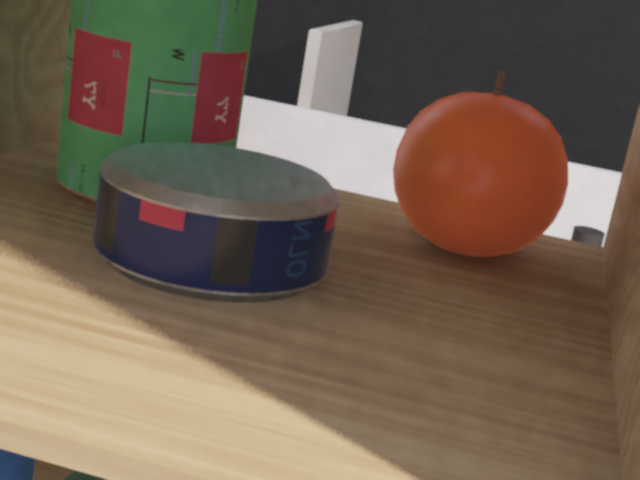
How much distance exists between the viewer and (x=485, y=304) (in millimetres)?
375

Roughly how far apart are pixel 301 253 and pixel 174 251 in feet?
0.140

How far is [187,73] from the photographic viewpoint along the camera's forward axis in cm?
39.2

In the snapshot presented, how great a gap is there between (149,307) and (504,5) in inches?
115.62

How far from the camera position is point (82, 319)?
30.3 centimetres

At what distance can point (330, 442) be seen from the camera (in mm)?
255

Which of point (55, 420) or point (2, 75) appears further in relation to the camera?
point (2, 75)

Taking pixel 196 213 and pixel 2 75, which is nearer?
pixel 196 213

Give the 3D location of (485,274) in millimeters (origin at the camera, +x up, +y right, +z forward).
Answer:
(-14, 67, 410)

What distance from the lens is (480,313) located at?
365 millimetres

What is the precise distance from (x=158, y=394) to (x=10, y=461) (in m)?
0.110

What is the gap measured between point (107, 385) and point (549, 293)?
0.199 metres

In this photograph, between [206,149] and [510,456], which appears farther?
[206,149]

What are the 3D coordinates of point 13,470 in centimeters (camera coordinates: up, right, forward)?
(-7.9, -10.5, 34.8)

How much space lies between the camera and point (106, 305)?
12.44 inches

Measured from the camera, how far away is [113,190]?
1.100 ft

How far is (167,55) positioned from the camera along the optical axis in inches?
15.25
